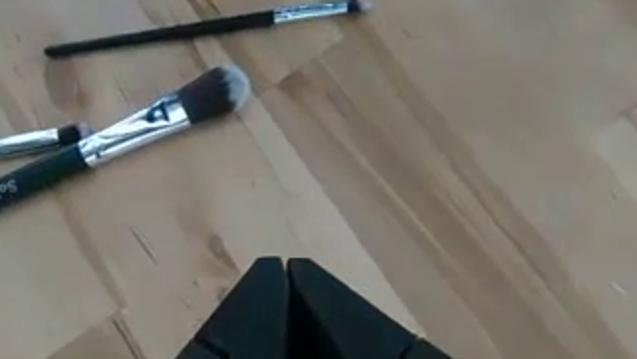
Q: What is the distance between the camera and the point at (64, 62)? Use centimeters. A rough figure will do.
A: Estimated at 28 cm.
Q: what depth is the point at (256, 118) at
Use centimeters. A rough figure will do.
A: The depth is 26 cm.
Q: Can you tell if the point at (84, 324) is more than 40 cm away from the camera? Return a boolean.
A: false
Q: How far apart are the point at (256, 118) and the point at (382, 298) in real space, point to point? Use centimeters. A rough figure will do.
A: It comes to 9 cm.
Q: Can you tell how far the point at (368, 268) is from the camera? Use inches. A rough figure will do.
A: The camera is 10 in from the point at (368, 268).
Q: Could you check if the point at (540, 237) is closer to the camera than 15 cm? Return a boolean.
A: false
